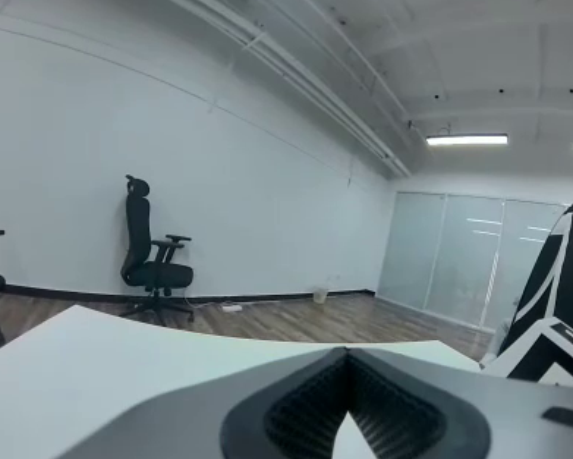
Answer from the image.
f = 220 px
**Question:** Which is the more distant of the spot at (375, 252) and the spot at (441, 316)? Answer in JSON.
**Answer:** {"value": "spot at (375, 252)"}

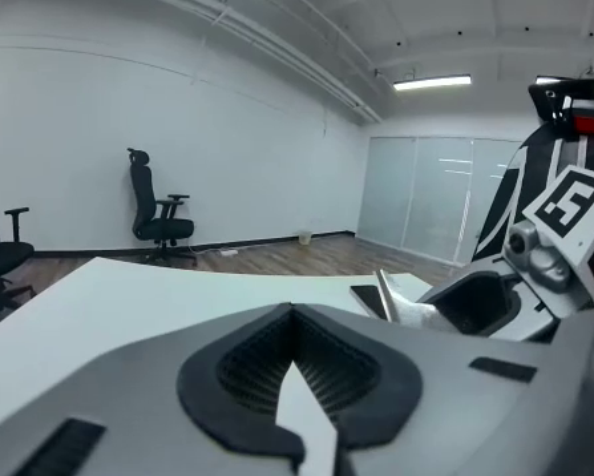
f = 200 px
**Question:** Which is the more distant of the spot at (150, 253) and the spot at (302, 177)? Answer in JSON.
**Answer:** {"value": "spot at (302, 177)"}

